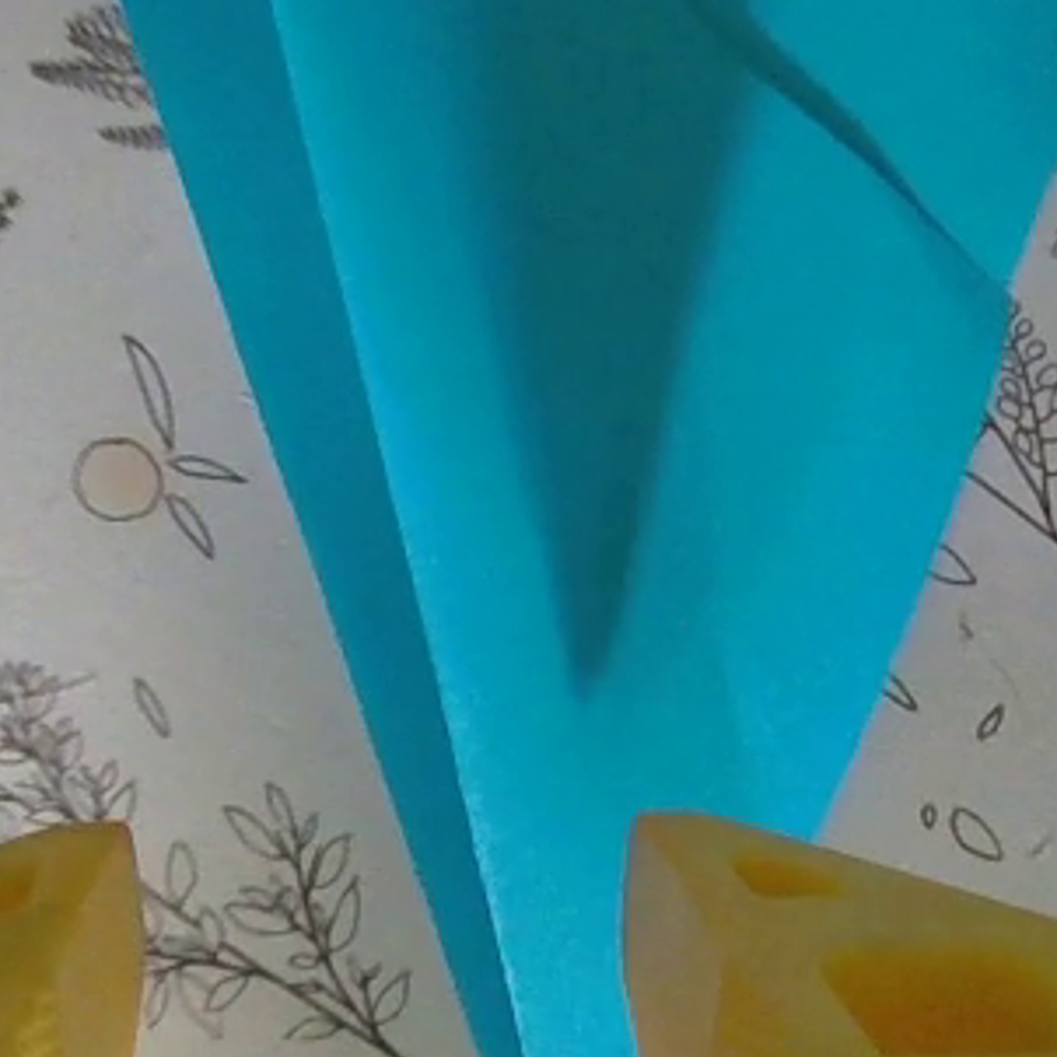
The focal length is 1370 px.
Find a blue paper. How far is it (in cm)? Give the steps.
Location: (687, 509)
Edge pixels: (263, 123), (986, 387)
Size in the image = sqrt((986 - 263)^2 + (387 - 123)^2) = 770 px
Actual size ≈ 7.2 cm
Depth = focal length * actual size / size in the image = 1370 * 7.2 / 770 = 12.8 cm
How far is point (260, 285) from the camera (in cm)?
13.2
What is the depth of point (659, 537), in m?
0.116
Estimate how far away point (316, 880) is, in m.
0.123
